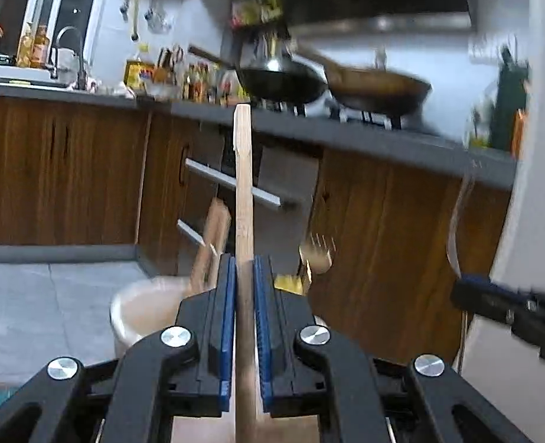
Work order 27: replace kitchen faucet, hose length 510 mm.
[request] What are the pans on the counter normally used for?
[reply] Cooking or frying food
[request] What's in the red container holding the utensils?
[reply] The container is white, not red
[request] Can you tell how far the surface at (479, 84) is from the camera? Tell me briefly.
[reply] 0.944 m from the camera.
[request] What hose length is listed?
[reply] 510 mm
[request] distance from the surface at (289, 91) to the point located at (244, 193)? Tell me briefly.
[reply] ~1.147 m
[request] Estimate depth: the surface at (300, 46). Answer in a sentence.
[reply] Its depth is about 0.751 m.
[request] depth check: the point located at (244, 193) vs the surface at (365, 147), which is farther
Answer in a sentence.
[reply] The surface at (365, 147) lies farther out.
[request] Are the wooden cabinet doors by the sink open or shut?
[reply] Shut
